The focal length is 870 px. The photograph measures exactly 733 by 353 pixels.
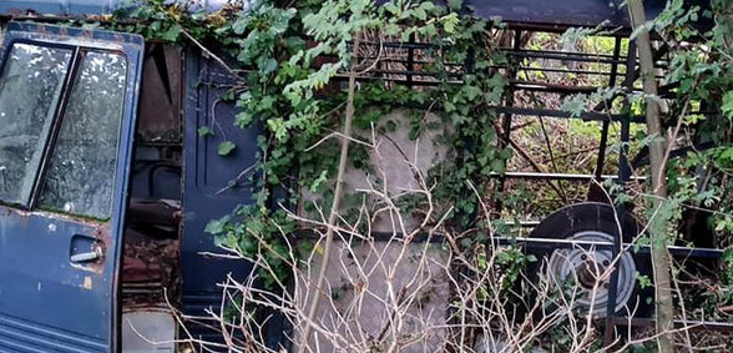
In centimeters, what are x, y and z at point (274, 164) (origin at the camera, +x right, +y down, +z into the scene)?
(-45, -6, 435)

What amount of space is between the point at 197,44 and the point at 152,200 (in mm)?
1188

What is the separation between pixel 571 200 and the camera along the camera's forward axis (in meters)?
6.70

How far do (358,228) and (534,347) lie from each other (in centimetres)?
117

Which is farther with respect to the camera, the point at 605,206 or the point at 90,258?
the point at 605,206

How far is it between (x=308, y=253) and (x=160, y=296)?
835mm

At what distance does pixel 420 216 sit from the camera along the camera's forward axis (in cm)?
452

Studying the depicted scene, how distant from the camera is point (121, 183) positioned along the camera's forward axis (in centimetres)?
395

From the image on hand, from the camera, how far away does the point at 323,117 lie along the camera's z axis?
14.3ft

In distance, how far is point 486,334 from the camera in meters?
3.42

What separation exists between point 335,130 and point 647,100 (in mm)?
1585

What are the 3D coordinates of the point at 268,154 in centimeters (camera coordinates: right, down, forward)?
(-49, -11, 440)

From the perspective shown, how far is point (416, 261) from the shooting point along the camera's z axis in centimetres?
443

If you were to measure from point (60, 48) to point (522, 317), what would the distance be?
9.12 feet

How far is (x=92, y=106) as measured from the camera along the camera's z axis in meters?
4.15

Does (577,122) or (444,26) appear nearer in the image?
(444,26)

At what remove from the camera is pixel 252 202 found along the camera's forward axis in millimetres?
4432

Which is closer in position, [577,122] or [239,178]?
[239,178]

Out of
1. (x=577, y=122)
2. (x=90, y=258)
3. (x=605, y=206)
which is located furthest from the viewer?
(x=577, y=122)

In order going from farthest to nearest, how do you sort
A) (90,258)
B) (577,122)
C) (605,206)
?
(577,122)
(605,206)
(90,258)

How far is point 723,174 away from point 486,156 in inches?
48.4

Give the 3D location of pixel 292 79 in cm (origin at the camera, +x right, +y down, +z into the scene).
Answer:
(-35, -46, 423)

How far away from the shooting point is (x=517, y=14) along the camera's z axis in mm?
4428
